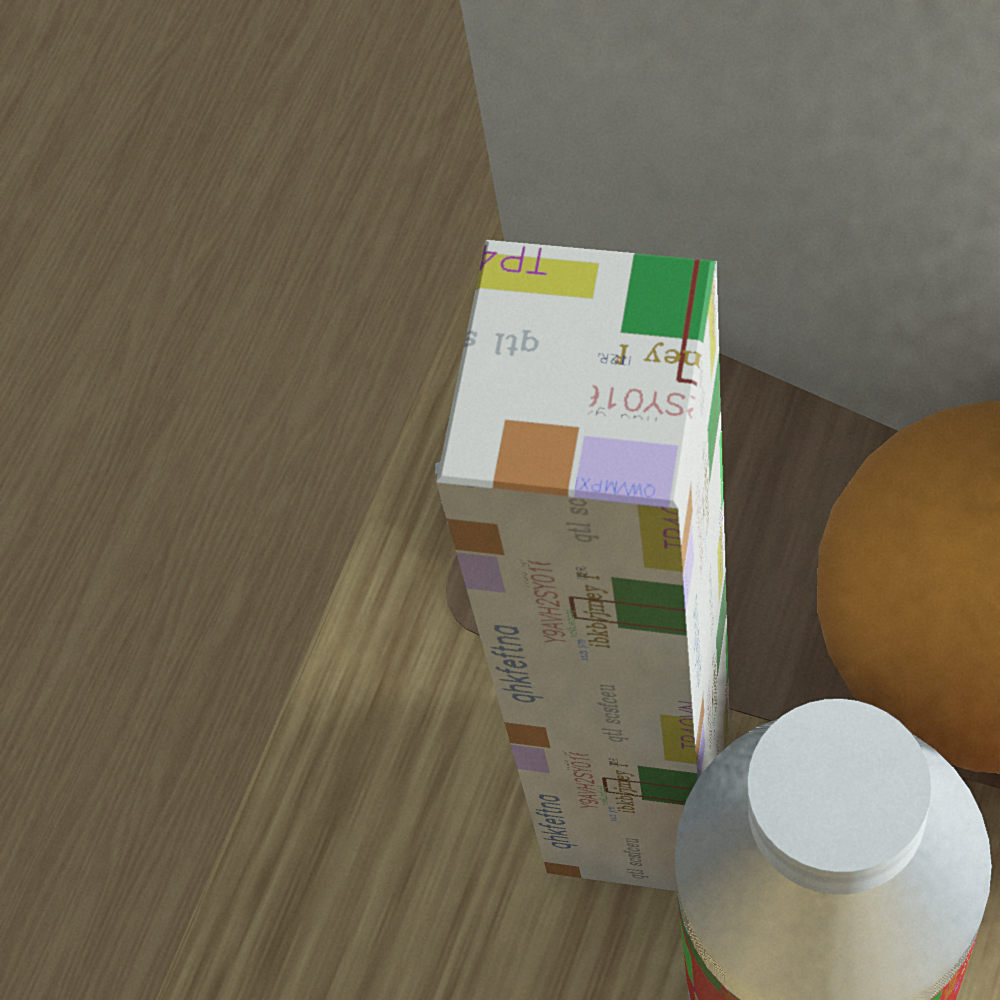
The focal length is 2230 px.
The bottle at (830, 863) appears at a camera distance of 362mm.
In this image, the depth of the box at (596, 540) is roughly 338mm.
The spot at pixel (229, 856) sits 514mm from the camera.
